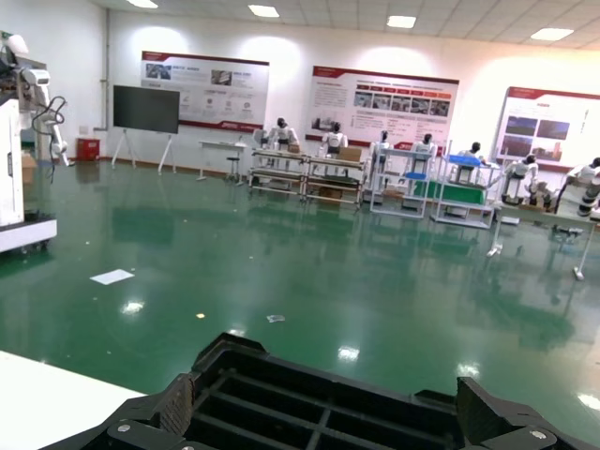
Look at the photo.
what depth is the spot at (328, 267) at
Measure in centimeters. 336.1 cm
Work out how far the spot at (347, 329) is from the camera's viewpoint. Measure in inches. 91.7 in
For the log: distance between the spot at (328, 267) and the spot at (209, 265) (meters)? 1.057 m
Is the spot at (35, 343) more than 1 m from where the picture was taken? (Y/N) Y
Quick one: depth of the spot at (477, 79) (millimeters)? 6029 mm
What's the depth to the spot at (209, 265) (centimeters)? 305.5 cm
